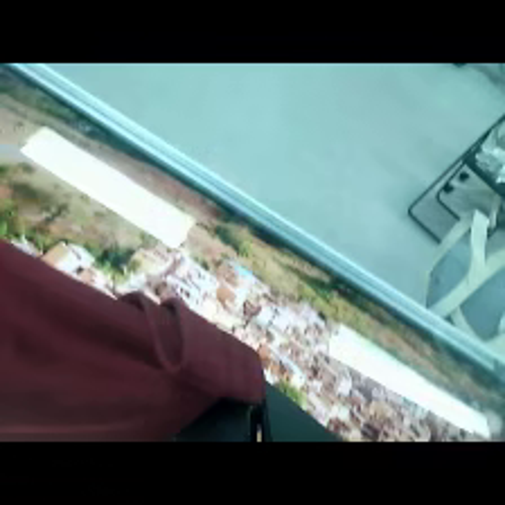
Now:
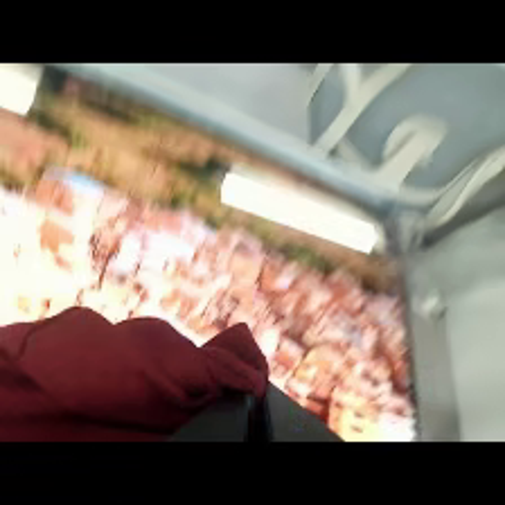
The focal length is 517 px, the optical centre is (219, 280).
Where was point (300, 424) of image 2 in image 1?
on the gripper
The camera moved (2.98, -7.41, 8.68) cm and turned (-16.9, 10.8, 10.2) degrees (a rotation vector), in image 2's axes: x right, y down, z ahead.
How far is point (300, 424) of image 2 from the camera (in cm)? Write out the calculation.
Same point in image 1: it moves with the camera, so can't triangulate
Estimated depth ≈ 12.6 cm
